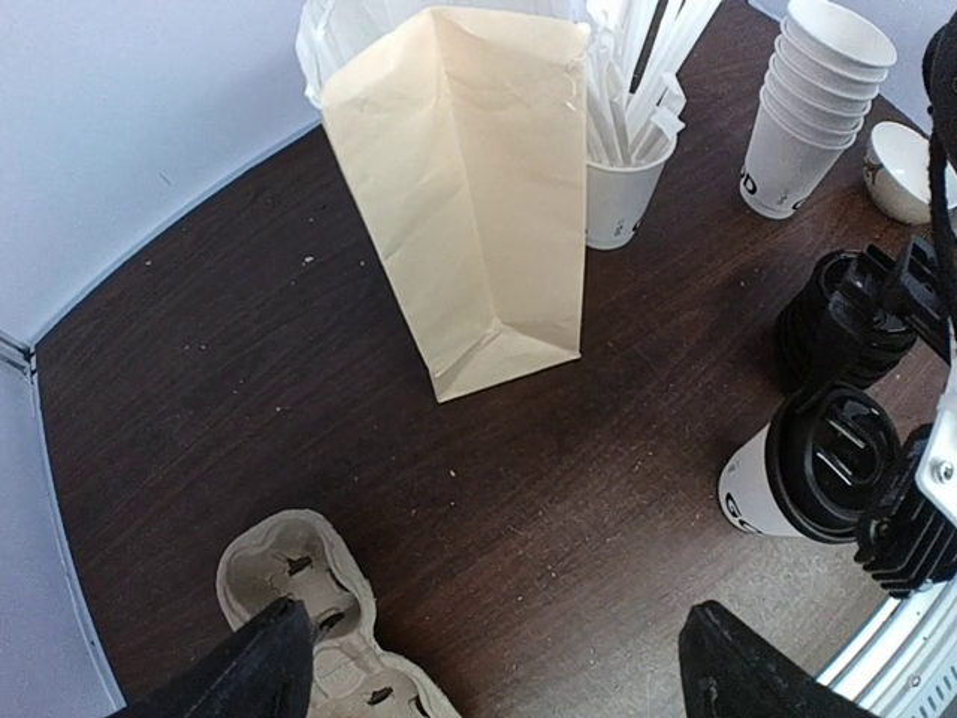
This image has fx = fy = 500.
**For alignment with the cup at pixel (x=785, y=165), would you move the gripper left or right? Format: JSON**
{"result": "right"}

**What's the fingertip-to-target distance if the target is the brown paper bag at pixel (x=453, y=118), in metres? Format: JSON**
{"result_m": 0.175}

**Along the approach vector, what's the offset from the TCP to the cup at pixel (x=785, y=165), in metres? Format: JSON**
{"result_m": 0.319}

